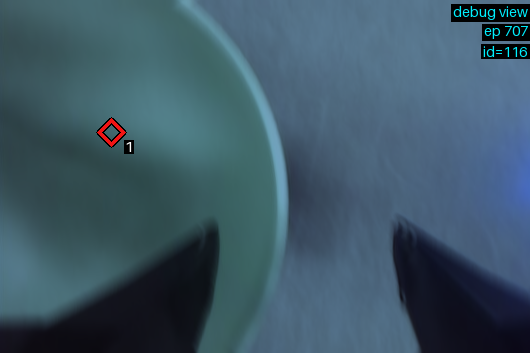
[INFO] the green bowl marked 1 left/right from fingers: left 9.2 cm
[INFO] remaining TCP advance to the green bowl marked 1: 8.0 cm
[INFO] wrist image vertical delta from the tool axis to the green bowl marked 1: up 0.8 cm
